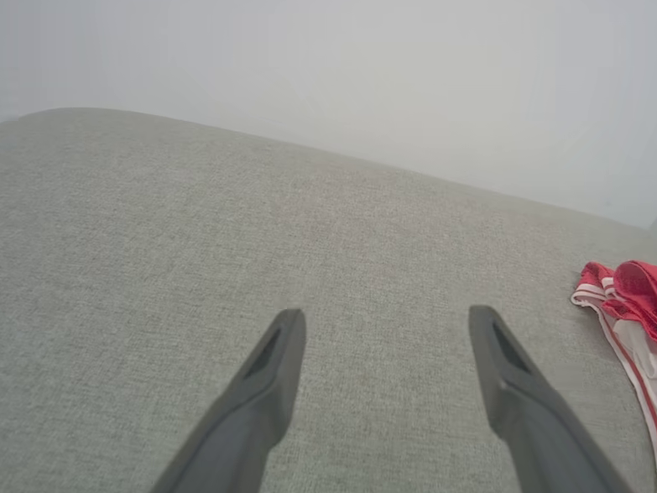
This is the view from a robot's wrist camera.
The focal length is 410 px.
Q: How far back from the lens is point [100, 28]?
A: 25.2 inches.
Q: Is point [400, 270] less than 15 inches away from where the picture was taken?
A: Yes.
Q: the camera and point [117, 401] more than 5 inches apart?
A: Yes.
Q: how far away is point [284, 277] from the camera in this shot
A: 10.7 inches.
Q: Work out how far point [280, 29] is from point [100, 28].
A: 10.4 inches.
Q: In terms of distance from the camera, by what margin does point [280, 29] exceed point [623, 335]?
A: 14.2 inches.
